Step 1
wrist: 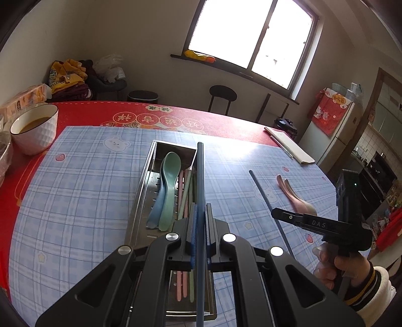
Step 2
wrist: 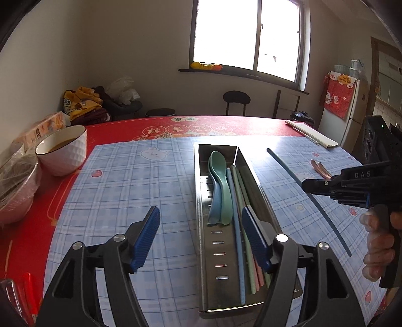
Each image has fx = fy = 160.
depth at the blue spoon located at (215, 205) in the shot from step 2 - 20.6 centimeters
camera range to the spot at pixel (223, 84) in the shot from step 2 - 120.3 centimeters
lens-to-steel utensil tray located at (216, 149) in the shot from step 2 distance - 31.0 centimeters
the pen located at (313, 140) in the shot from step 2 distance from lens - 49.9 centimeters
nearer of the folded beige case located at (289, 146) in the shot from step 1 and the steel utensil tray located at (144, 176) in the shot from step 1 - The steel utensil tray
